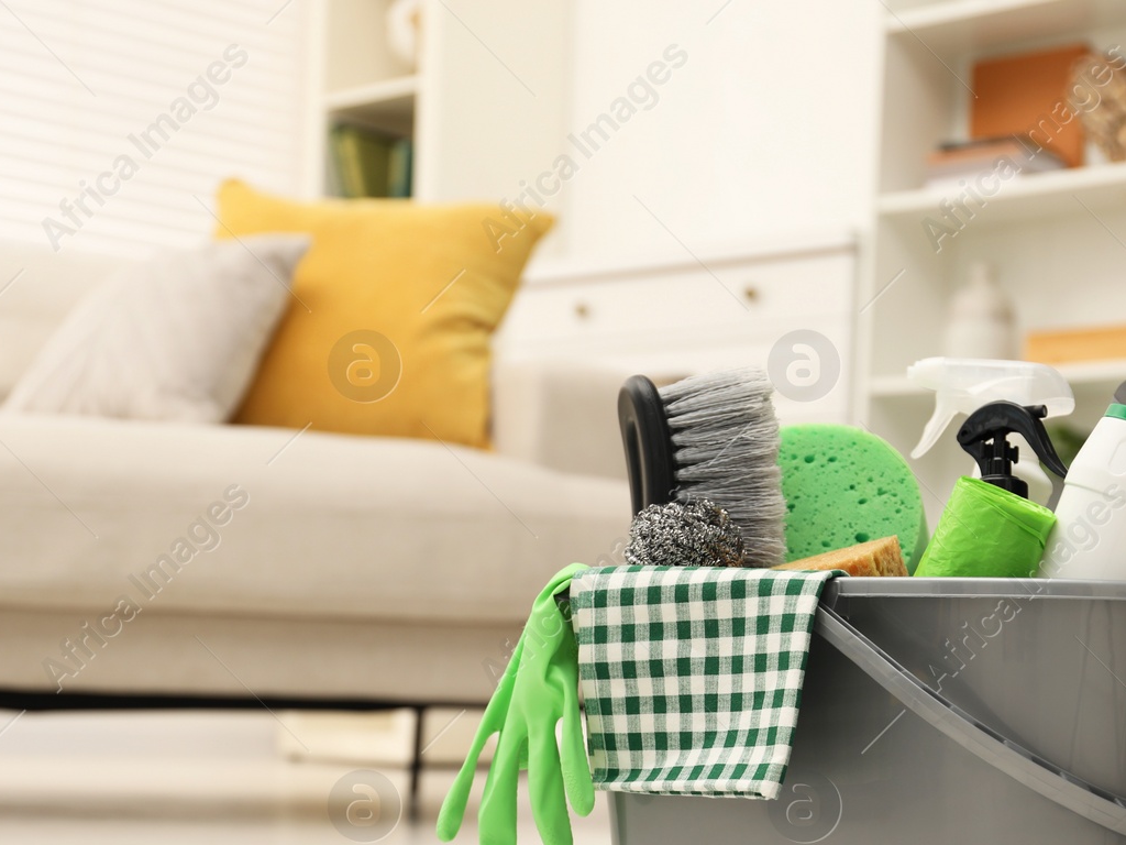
1. Distance between the point at (947, 263) and the green and white checkered cloth seen at (693, 675) please
That's roughly 297 cm.
2. Report the depth value at the yellow throw pillow seen at (387, 314).
Close to 314 cm.
3. The green and white checkered cloth — depth?
It's 137 cm away.
4. Out of the green rubber glove seen at (531, 739) and the white throw pillow seen at (167, 337), which is closer in?
The green rubber glove is nearer the lens.
